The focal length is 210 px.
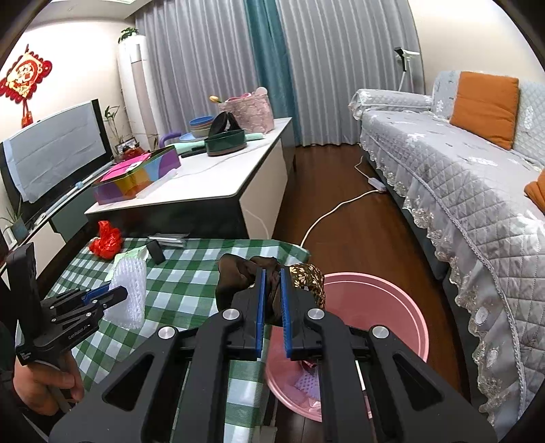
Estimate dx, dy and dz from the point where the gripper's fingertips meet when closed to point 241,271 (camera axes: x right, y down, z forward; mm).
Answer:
(-21, -6, 4)

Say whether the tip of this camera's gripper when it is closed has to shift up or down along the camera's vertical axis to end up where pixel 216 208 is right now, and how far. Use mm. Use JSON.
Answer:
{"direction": "up", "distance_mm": 66}

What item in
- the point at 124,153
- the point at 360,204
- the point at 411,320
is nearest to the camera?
the point at 411,320

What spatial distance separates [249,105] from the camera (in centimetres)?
77.1

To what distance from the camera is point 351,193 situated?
3.675 feet

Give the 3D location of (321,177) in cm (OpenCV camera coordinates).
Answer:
(33.0, -31.1, 136.5)

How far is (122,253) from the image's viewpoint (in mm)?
441

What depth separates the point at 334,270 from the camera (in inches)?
27.44

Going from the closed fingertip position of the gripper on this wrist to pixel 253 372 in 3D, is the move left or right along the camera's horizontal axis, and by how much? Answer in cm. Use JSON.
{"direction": "left", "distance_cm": 2.3}

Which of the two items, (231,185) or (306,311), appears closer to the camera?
(306,311)

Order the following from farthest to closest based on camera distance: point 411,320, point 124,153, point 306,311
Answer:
1. point 124,153
2. point 411,320
3. point 306,311

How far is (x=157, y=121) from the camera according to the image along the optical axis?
176.3 cm

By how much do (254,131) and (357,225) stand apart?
1.991 feet

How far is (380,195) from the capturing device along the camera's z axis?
3.438ft

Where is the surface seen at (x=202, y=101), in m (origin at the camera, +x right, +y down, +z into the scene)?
(-0.756, -1.329, 1.902)

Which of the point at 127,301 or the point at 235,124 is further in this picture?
the point at 235,124

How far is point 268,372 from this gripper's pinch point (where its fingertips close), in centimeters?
16.8

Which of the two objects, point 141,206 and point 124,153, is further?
point 124,153

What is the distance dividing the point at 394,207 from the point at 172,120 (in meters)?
2.382

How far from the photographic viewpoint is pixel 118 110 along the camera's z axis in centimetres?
147.3

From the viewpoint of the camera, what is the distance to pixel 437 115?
104.4 centimetres

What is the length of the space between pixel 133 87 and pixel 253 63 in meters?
1.241

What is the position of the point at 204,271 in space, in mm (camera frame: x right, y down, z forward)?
(-122, 85, 355)

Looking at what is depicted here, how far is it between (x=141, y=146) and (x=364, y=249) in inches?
83.15

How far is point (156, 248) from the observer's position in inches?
15.21

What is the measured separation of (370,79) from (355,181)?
4.109ft

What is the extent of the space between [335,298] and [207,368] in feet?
1.138
